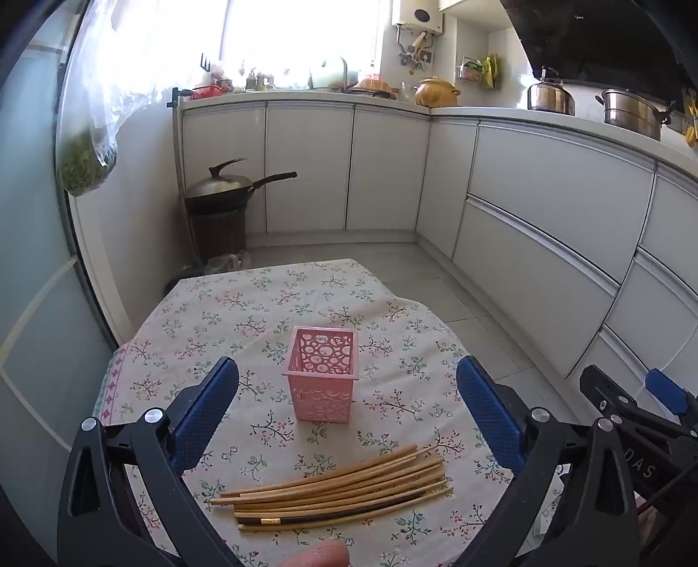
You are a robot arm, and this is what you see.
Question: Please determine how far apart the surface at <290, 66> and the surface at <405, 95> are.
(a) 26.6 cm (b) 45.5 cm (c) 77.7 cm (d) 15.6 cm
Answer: (c)

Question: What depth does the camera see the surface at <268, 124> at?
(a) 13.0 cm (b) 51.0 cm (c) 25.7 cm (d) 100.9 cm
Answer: (d)

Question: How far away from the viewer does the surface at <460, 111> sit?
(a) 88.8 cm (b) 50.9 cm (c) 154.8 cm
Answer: (a)

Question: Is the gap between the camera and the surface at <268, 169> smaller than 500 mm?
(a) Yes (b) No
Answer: (b)

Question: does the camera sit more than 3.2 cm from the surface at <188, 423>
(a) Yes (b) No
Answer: (a)

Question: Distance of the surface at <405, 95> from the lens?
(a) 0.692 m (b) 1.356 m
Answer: (b)

